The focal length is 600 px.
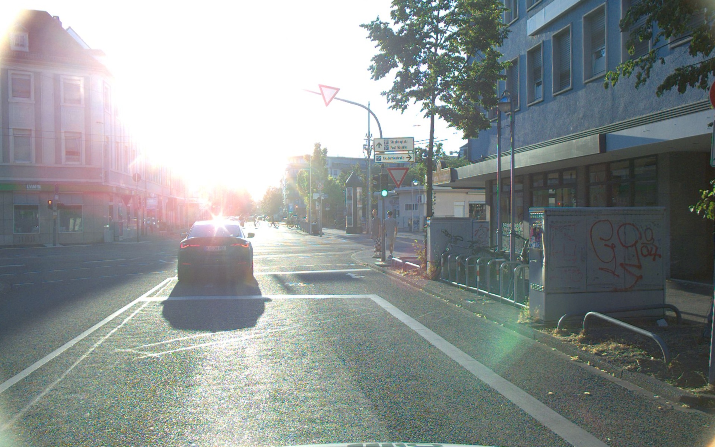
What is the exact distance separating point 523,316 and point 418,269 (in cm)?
805

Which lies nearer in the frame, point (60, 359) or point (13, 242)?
point (60, 359)

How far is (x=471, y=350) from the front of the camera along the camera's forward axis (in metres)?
7.18

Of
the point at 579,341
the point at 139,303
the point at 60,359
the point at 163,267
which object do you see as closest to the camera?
the point at 60,359

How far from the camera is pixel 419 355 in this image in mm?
6988

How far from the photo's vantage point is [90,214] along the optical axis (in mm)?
40185

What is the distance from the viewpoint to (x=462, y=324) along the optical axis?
29.4 ft

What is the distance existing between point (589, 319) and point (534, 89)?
42.6 ft

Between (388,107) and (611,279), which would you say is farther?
(388,107)

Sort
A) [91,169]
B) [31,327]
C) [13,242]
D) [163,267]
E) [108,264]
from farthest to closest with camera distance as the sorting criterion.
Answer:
[91,169]
[13,242]
[108,264]
[163,267]
[31,327]

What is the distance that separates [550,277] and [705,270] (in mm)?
6915

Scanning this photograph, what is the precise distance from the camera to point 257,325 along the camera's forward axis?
28.8 ft

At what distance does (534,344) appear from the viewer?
767 centimetres

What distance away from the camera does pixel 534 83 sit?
20392 mm

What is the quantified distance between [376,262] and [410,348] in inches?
538

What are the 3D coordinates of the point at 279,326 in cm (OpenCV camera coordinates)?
(-122, 148, 874)

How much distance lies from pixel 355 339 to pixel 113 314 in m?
4.65

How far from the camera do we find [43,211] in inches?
1523

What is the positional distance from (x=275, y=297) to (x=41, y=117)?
33.6 meters

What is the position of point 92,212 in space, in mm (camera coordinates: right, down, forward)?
(-18107, -475, 40273)

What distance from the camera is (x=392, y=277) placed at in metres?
16.4

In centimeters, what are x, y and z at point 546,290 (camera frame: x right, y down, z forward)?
(270, 99, 887)

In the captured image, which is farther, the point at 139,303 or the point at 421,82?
the point at 421,82
